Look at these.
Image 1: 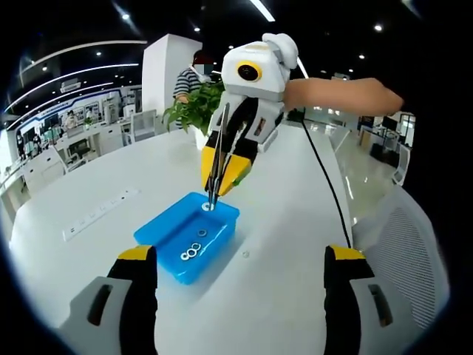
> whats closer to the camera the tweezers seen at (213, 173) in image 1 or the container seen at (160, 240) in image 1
The tweezers.
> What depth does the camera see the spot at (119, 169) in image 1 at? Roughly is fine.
Around 52 centimeters.
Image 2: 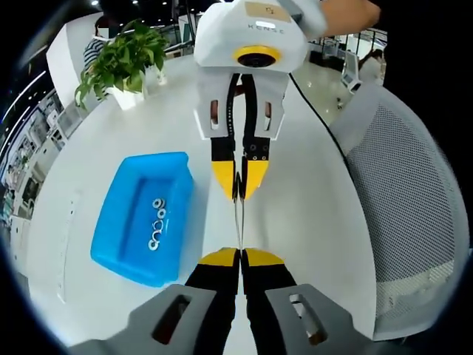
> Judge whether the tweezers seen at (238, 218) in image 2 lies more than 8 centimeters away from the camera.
Yes.
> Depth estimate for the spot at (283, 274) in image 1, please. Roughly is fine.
Around 22 centimeters.
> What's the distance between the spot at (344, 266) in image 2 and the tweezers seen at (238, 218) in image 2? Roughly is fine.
Around 16 centimeters.
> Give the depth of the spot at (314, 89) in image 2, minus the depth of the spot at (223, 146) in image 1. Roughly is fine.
210 centimeters.
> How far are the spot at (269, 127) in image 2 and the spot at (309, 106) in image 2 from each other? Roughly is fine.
Around 31 centimeters.
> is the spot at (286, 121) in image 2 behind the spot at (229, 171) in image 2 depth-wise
Yes.
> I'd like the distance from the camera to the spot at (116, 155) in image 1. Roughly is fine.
Around 67 centimeters.
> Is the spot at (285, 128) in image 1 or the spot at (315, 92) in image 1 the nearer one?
The spot at (315, 92) in image 1.
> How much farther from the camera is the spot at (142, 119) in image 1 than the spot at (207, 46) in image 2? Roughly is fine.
193 centimeters.
